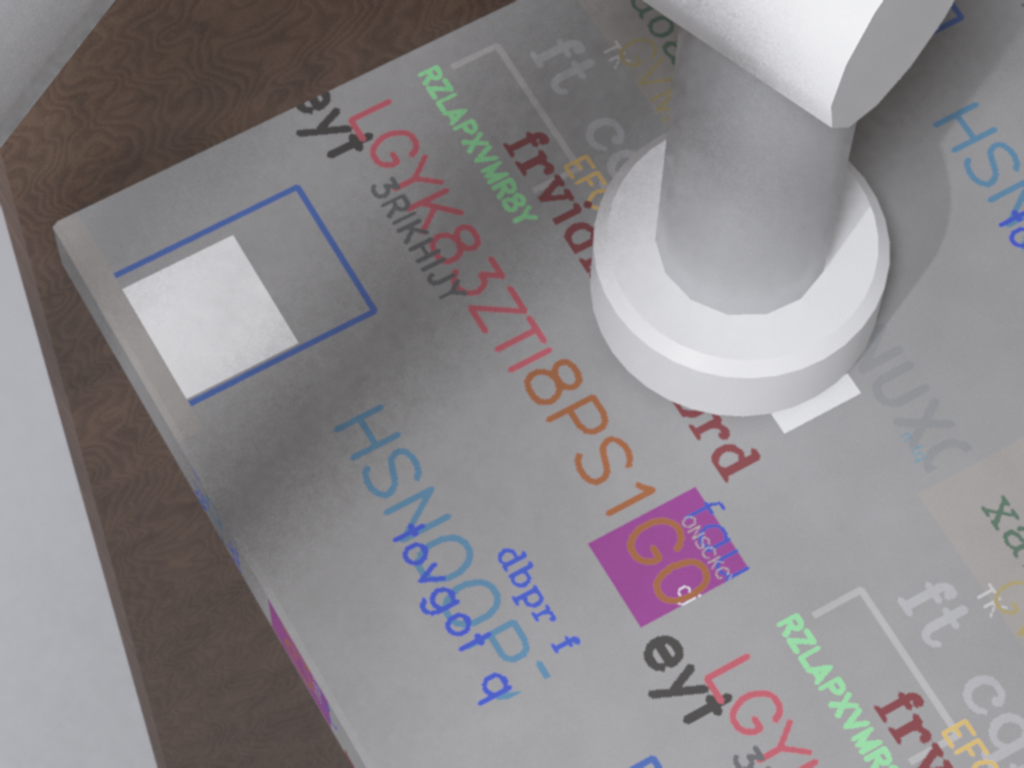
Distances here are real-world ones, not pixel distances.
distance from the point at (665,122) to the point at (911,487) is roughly 149 millimetres
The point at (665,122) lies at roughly 1014 millimetres from the camera.
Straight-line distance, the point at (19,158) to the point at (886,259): 268 millimetres.
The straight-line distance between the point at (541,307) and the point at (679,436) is 62 millimetres.
